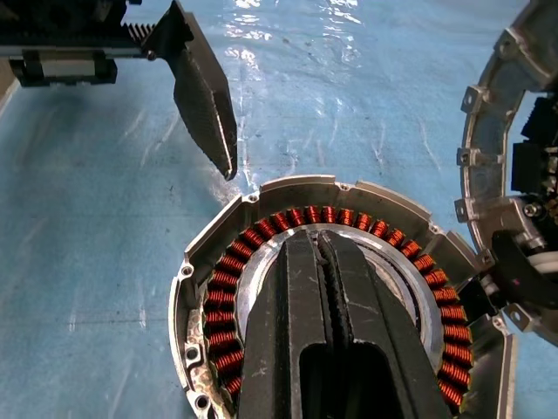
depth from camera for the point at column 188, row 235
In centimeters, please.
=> roughly 14.0 cm
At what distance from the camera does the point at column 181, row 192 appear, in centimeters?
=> roughly 15.4 cm
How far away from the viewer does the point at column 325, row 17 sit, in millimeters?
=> roughly 308 mm
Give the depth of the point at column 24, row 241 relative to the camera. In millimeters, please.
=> roughly 128 mm
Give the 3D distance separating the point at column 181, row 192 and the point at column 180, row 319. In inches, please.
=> roughly 2.7 in
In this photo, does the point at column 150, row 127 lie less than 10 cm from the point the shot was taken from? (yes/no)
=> no
